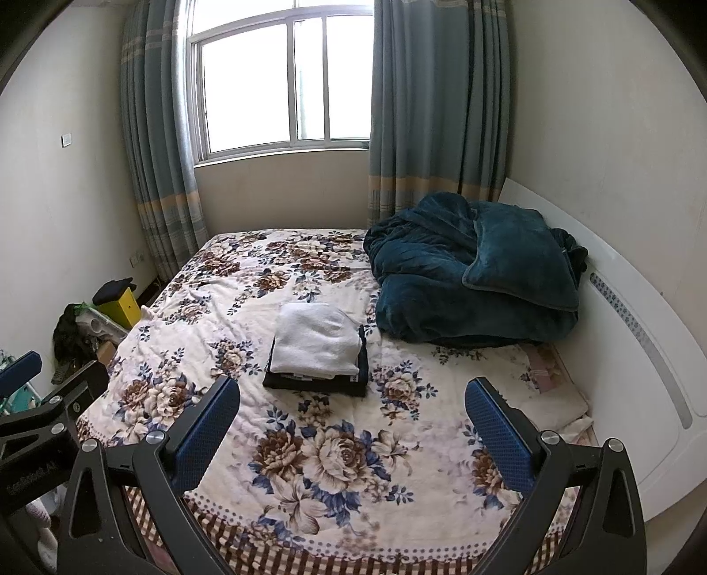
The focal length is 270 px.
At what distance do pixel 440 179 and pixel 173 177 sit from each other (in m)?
1.849

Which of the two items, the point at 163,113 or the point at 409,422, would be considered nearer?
the point at 409,422

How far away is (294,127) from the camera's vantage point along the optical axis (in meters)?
1.570

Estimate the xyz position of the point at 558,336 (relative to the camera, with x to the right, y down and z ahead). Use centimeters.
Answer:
(71.7, 14.0, 73.1)

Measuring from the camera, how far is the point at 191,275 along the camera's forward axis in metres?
1.299

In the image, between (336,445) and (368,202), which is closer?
(336,445)

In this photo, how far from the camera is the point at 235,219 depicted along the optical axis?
1836 mm

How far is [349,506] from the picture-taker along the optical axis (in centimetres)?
50.2

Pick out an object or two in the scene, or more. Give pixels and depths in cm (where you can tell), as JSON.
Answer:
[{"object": "white headboard", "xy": [640, 335]}, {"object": "yellow box", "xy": [121, 304], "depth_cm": 131.8}]

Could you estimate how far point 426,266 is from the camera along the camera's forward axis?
35.21 inches

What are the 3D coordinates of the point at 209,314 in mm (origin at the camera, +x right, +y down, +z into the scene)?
(-605, 75, 1039)

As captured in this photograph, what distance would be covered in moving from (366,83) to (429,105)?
1.564 ft

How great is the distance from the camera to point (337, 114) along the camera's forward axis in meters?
1.548

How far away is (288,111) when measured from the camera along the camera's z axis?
1496mm

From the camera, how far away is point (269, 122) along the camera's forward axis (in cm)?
159.3

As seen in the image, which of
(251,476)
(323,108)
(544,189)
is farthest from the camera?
(323,108)

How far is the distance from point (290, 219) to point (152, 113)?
4.530ft

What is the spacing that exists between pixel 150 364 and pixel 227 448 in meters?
0.500
